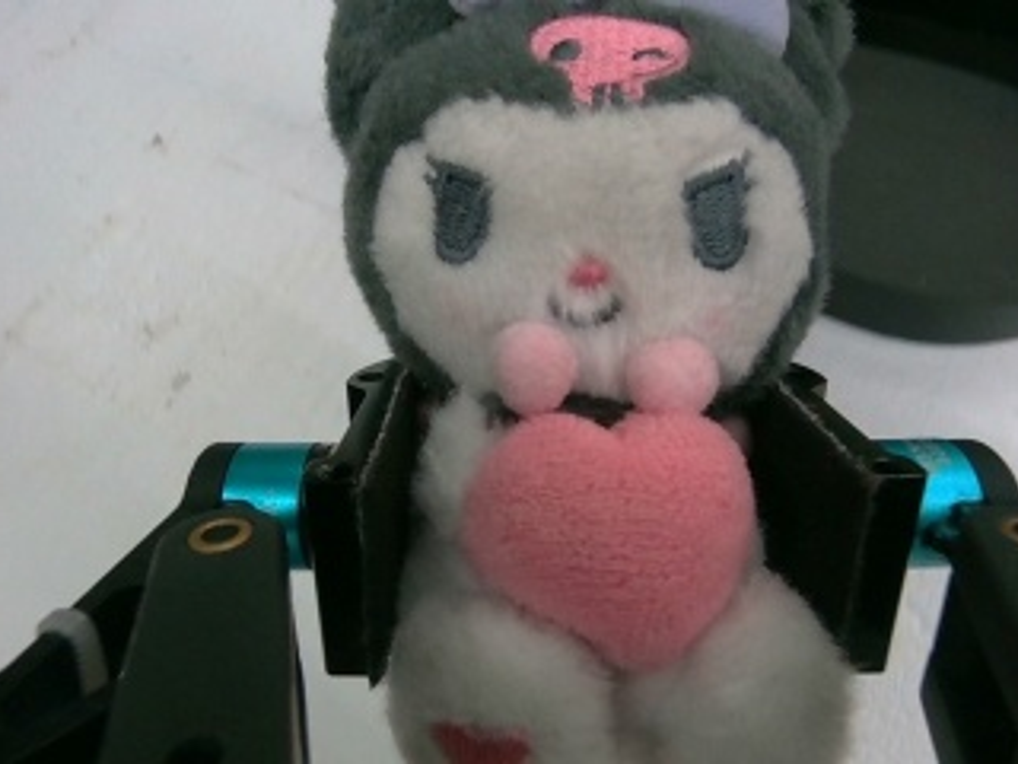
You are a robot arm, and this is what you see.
Q: Planning a pinch grasp on the pink heart located at (612, 510): how wide is it?
Options: 1.4 centimetres | 5.8 centimetres | 0.7 centimetres | 2.8 centimetres
A: 2.8 centimetres
Q: What's the as-the-crow-flies distance from the pink heart located at (612, 510) to the plush toy located at (586, 141)?
Options: 3.8 centimetres | 2.0 centimetres | 1.0 centimetres | 7.4 centimetres
A: 3.8 centimetres
Q: Find the distance between the pink heart located at (612, 510) and the camera.
Options: 30.8 centimetres | 6.8 centimetres | 65.4 centimetres | 14.5 centimetres
A: 6.8 centimetres
